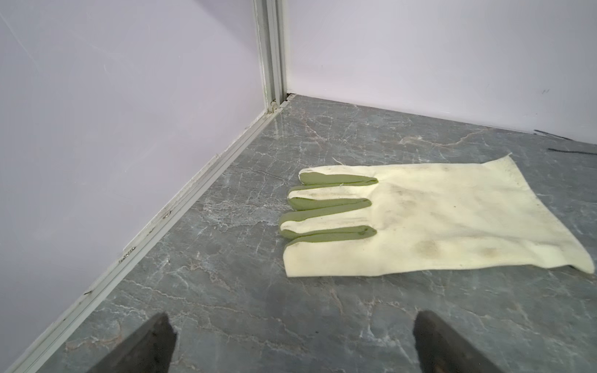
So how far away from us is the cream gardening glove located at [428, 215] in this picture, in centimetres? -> 24.6
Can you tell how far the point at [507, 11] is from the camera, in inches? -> 12.2
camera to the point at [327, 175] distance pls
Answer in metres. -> 0.288
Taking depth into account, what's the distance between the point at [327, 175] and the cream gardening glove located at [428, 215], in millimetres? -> 109
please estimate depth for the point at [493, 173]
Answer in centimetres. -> 29.2
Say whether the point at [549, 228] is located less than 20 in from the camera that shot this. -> Yep
